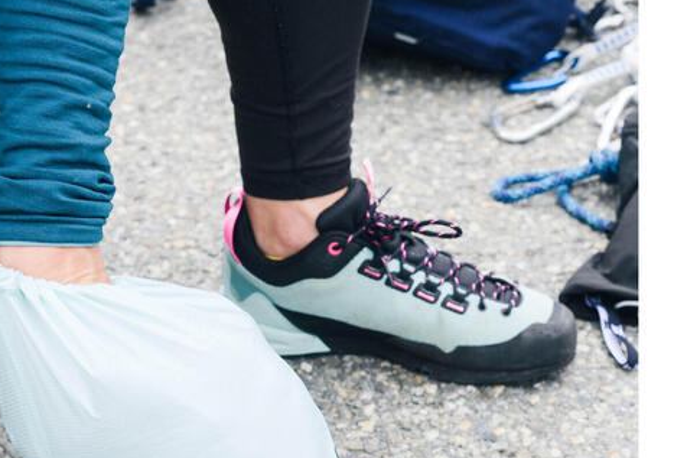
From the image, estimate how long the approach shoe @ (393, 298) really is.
approx. 27 cm
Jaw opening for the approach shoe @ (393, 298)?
approx. 11 cm
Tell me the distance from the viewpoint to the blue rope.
approx. 177 cm
